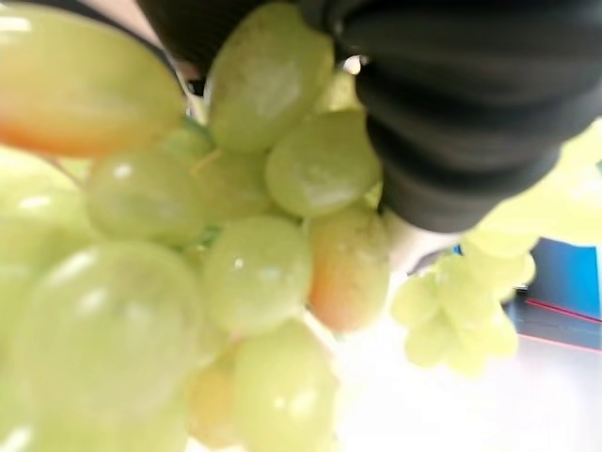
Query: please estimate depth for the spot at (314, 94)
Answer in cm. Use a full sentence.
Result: From the viewpoint of this photo, the spot at (314, 94) is 7.3 centimeters away.
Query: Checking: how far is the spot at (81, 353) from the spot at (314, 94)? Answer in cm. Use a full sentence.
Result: The actual distance between the spot at (81, 353) and the spot at (314, 94) is close to 7.4 centimeters.
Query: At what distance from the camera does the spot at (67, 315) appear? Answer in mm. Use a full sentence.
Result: Looking through the camera, the spot at (67, 315) is about 55 millimeters away.
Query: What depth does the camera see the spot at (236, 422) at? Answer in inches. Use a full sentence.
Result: The distance from the camera to the spot at (236, 422) is 2.9 inches.
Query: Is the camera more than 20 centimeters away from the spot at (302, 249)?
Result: No
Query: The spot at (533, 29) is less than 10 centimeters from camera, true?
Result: Yes
